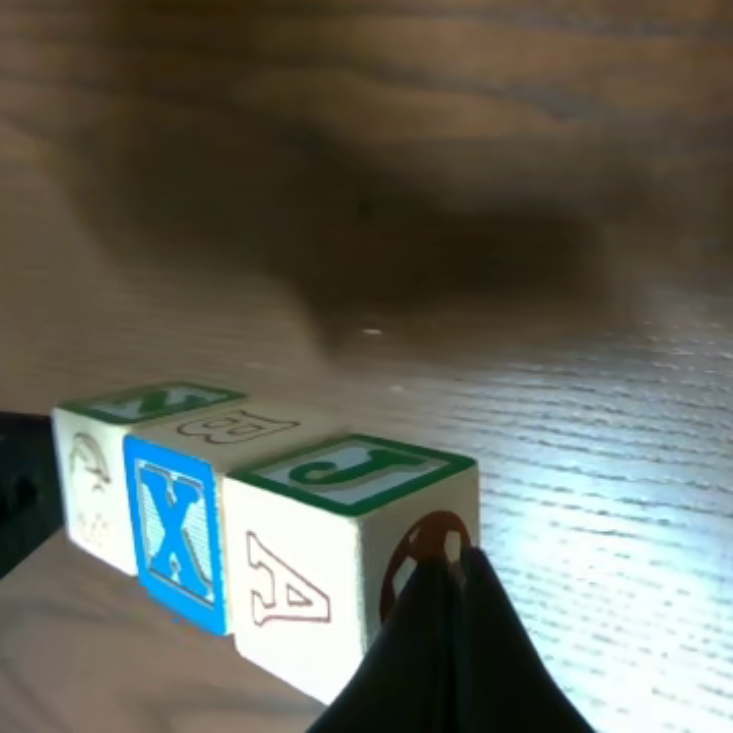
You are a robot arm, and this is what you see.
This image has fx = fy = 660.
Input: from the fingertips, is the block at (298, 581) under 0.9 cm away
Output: no
